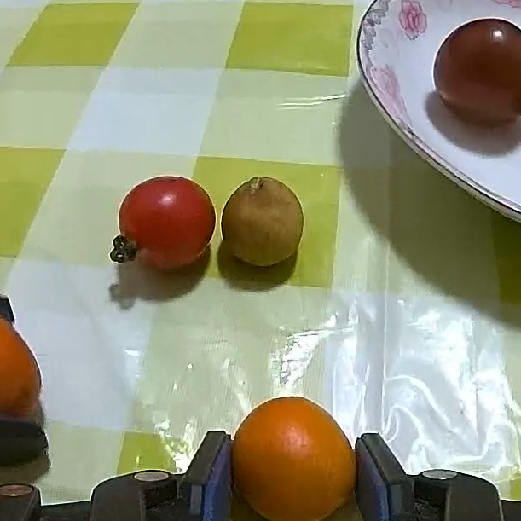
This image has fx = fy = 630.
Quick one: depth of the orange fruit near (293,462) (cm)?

13.4 centimetres

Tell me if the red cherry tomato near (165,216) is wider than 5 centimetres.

No

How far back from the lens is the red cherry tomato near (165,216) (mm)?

191 millimetres

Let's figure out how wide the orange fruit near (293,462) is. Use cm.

2.7 centimetres

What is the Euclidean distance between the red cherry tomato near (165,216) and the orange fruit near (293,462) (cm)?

9.2 centimetres

